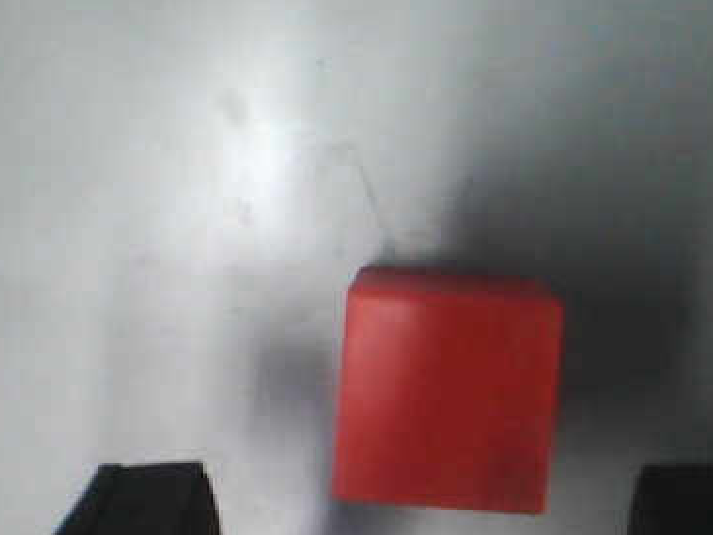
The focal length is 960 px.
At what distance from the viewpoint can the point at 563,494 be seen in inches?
7.46

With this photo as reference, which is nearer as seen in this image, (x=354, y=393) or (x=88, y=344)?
(x=354, y=393)

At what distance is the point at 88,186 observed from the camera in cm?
19.0

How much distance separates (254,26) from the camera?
0.184 metres

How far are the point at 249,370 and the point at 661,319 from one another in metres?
0.081

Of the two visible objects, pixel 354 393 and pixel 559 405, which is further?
pixel 559 405

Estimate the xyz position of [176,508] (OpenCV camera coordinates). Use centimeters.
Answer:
(-1.8, 2.5, 10.1)

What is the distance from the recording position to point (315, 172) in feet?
0.612

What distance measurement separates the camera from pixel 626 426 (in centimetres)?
18.6

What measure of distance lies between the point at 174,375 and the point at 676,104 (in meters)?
0.110

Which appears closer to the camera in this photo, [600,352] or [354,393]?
[354,393]

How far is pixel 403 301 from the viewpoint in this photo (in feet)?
0.501

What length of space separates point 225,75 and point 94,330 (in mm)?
57

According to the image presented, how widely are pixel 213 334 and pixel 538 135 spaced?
74 millimetres

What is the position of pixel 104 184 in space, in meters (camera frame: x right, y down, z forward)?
(-0.048, -0.016, 0.190)

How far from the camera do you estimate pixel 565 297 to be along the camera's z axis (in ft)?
0.606

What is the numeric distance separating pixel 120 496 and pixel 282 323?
0.090m

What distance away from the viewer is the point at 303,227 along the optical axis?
188 millimetres

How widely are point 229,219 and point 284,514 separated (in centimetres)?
6.1

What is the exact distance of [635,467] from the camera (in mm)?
187

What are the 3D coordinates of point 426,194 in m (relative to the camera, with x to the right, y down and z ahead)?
(0.014, -0.014, 0.185)
